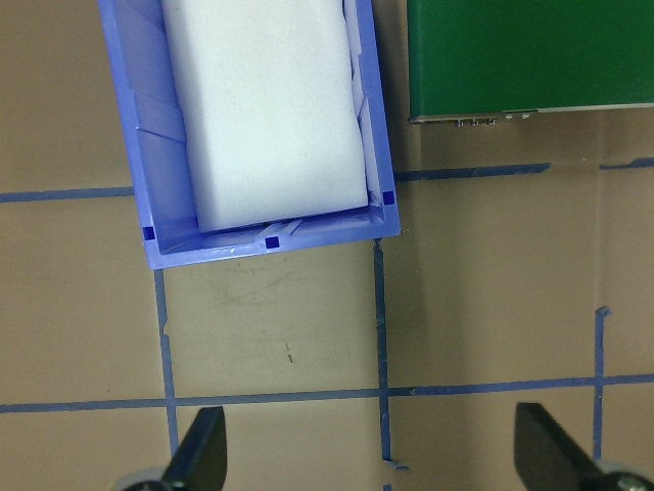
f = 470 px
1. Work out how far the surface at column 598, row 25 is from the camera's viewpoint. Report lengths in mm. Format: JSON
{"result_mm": 407}
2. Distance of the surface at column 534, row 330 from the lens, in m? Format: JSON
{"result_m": 0.514}
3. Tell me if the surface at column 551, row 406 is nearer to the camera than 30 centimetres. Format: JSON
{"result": false}
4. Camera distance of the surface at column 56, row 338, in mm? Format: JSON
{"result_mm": 528}
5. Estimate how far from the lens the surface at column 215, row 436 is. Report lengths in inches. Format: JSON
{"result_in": 5.1}
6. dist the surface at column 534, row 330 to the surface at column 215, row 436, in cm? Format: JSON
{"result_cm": 46.2}
